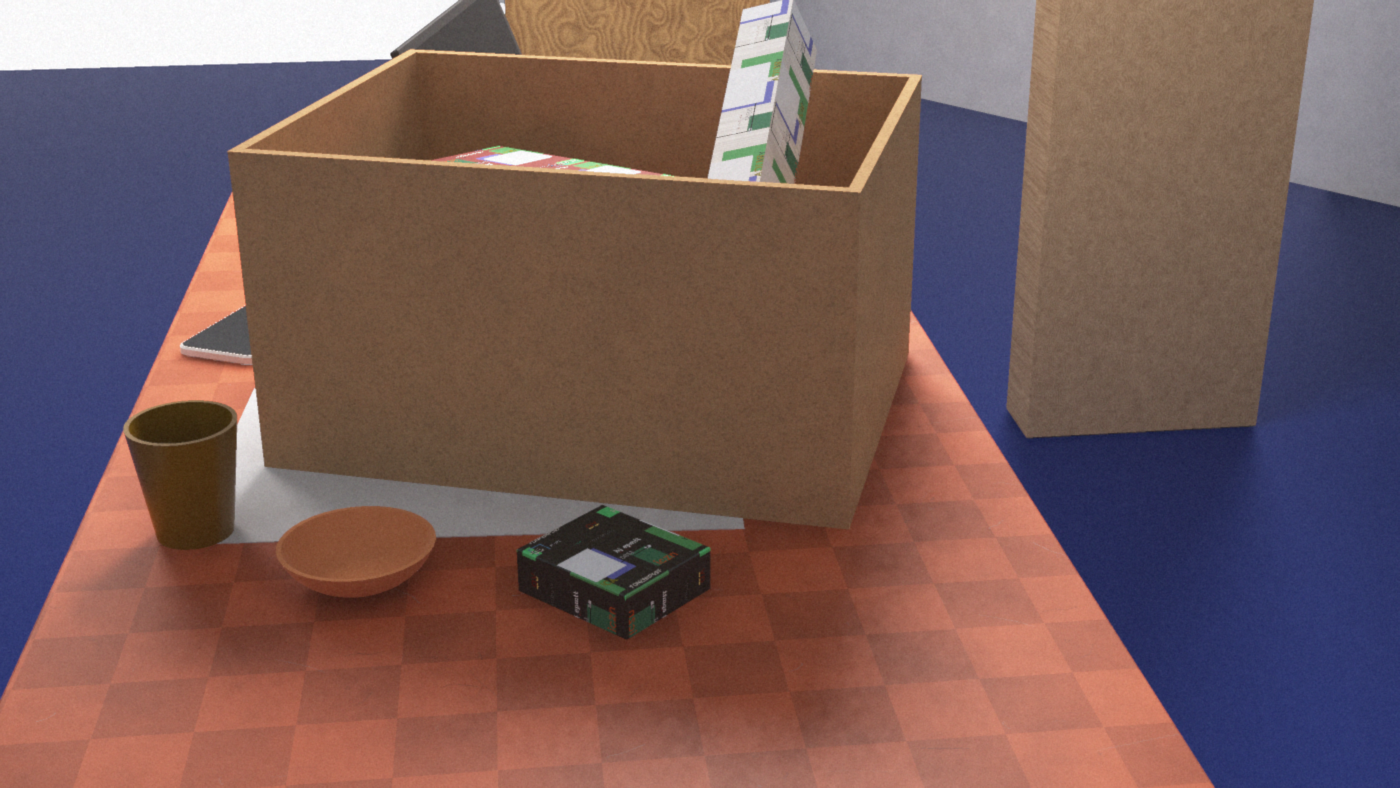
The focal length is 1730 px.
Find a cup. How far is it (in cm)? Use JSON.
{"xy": [186, 470], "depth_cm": 103.7}
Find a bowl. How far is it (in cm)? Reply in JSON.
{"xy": [356, 550], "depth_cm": 105.5}
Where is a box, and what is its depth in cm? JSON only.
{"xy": [765, 97], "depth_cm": 113.6}
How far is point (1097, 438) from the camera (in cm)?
298.0
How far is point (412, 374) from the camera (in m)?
1.117
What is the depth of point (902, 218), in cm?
122.5
